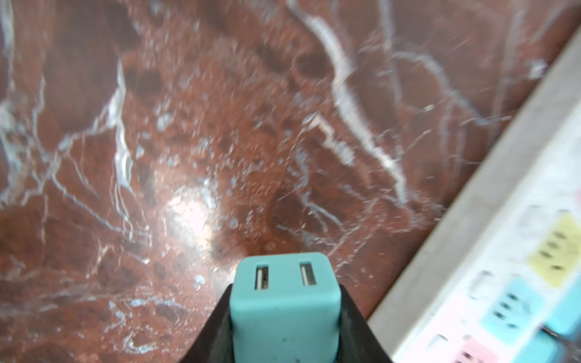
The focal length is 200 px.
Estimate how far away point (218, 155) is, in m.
0.108
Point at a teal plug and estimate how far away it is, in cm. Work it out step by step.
Pixel: (285, 298)
Opposite edges: (229, 307), (340, 307)
Size in the image = 340 - 229 = 111 px
Actual size ≈ 3.8 cm
Distance = focal length × actual size / size in the image = 200 × 3.8 / 111 = 6.8 cm
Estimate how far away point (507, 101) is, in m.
0.129
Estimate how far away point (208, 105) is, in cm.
10.3
